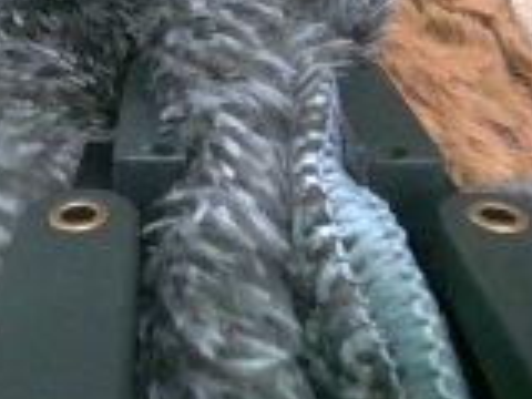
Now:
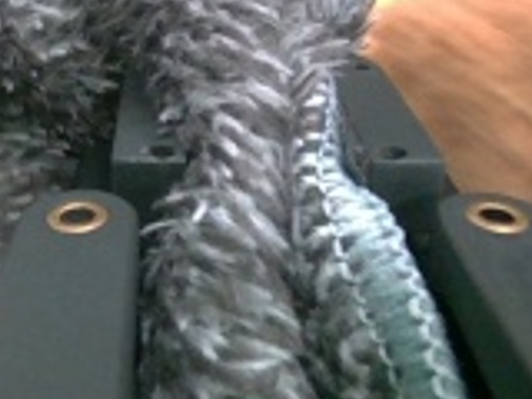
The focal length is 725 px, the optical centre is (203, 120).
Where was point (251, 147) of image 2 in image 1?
moved
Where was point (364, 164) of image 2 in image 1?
on the gripper
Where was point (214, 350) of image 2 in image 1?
moved
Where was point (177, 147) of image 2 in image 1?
on the gripper
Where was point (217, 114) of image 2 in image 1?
moved
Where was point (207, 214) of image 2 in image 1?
moved
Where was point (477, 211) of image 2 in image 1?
on the gripper
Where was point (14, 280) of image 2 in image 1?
on the gripper
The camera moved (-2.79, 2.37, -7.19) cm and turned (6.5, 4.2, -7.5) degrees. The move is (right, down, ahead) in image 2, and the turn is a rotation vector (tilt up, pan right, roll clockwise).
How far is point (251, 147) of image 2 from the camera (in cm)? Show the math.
In image 1: it moved, so can't triangulate
Depth ≈ 8.4 cm
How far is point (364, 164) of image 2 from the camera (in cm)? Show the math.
In image 1: it moves with the camera, so can't triangulate
Depth ≈ 8.5 cm
